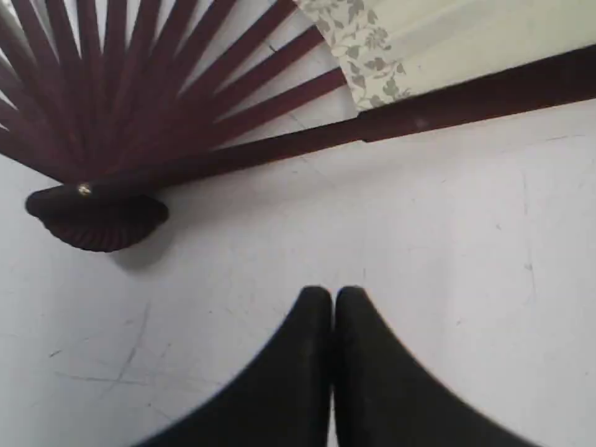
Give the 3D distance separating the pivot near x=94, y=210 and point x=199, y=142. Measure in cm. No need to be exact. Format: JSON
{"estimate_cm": 5}
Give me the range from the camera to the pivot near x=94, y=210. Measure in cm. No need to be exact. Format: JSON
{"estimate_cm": 23}
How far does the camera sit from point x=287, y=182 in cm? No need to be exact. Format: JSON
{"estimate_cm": 25}
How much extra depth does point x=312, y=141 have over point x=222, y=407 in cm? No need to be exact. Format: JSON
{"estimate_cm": 15}
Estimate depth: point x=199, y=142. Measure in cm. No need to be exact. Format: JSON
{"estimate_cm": 24}
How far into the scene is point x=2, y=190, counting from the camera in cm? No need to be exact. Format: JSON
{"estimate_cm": 26}
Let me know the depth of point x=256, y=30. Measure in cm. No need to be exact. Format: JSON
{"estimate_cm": 23}
